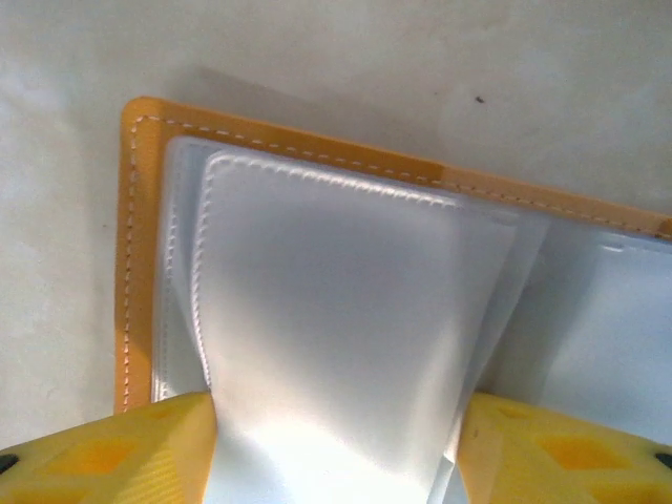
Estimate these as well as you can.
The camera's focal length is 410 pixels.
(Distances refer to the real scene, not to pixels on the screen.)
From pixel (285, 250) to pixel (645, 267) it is 6.7 centimetres.
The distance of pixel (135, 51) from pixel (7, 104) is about 3.1 centimetres.
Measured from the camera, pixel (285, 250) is 7.8 centimetres away.
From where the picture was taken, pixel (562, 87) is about 7.7 centimetres away.
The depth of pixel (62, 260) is 9.3 centimetres.
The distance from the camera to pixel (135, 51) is 8.1 centimetres.
